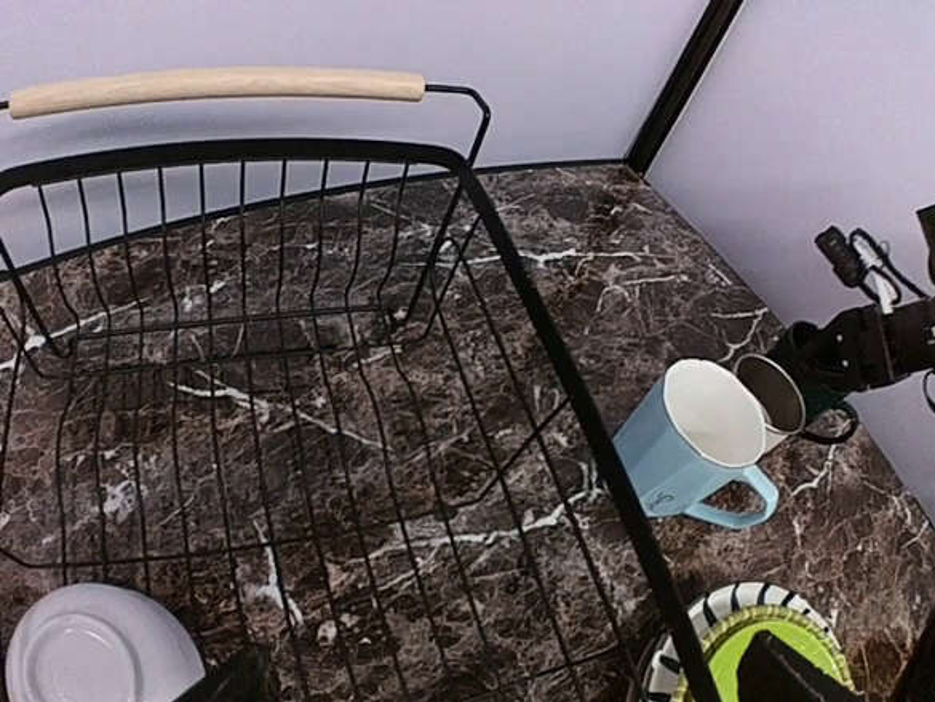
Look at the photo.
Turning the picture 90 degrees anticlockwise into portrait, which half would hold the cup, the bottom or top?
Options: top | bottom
top

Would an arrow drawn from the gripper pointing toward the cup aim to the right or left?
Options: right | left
right

